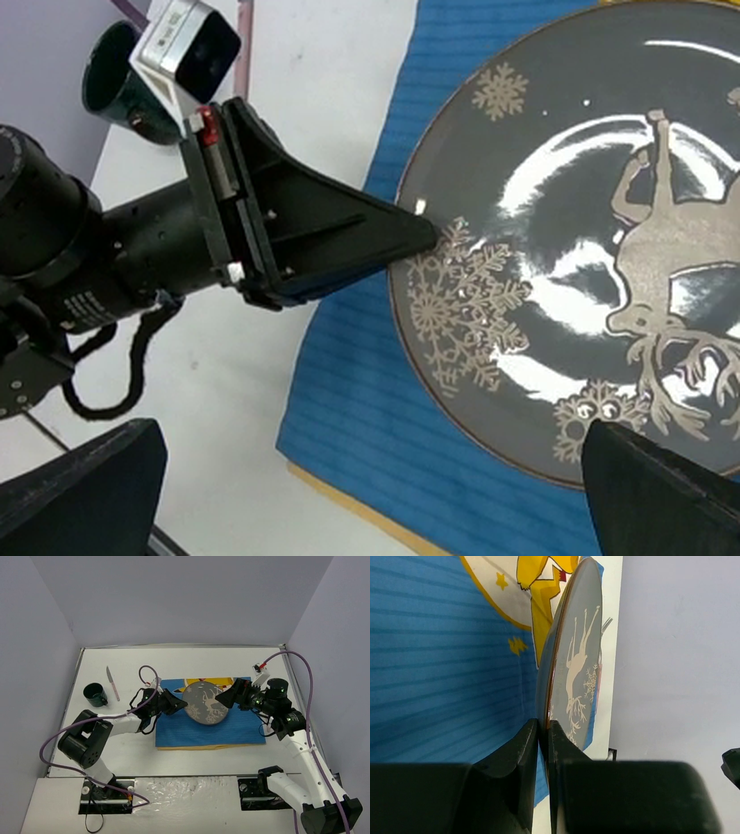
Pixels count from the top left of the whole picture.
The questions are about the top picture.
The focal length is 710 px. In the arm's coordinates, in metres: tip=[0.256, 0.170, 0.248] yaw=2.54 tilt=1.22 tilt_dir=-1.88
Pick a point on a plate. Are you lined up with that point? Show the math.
Plate: pixel (662, 229)
Where the gripper would land if lowered vertically: (695, 481)
Error right in the picture ~ 0.017 m, after correcting for the viewing angle (in raw pixels, the point is left of the landing spot)
Error up in the picture ~ 0.100 m
Picture right, in the arm's axes = (cos(yaw), sin(yaw)) = (cos(2.54), sin(2.54)) = (-0.824, 0.566)
Picture up, in the arm's axes = (-sin(yaw), cos(yaw)) = (-0.566, -0.824)
Move = error right * picture right + error up * picture up = 0.017 * (-0.824, 0.566) + 0.100 * (-0.566, -0.824) = (-0.071, -0.073) m
Target = tip + move = (0.256, 0.170) + (-0.071, -0.073) = (0.185, 0.097) m
Length of the move = sqrt((-0.071)**2 + (-0.073)**2) = 0.102 m
Lined up (within 0.02 m)? 0.102 >= 0.02, so no
